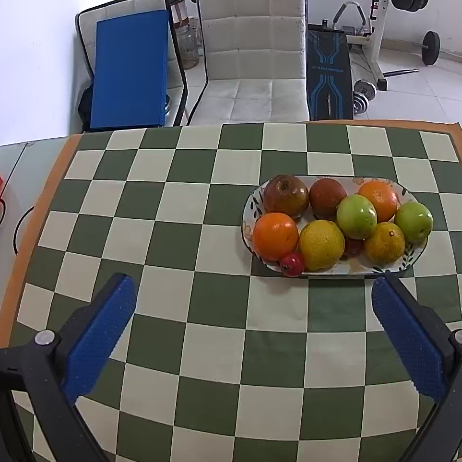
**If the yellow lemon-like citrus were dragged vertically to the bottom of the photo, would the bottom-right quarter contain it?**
yes

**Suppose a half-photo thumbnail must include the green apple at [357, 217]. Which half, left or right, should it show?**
right

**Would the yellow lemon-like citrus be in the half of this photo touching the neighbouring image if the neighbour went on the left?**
no

